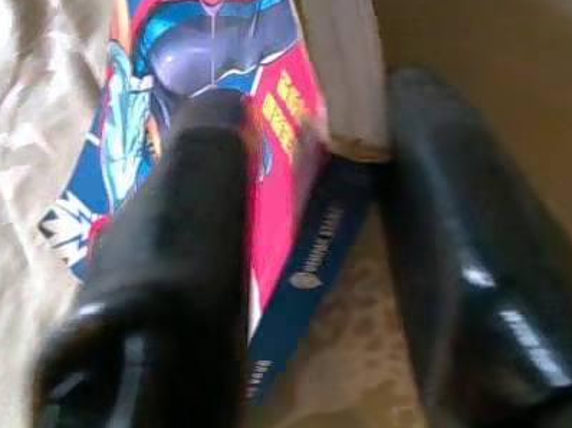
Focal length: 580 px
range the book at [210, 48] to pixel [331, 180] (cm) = 8.6
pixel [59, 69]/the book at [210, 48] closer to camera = book at [210, 48]
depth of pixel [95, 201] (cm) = 25.4
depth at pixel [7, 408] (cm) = 32.7
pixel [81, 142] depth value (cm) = 25.2
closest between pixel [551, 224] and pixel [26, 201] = pixel [551, 224]
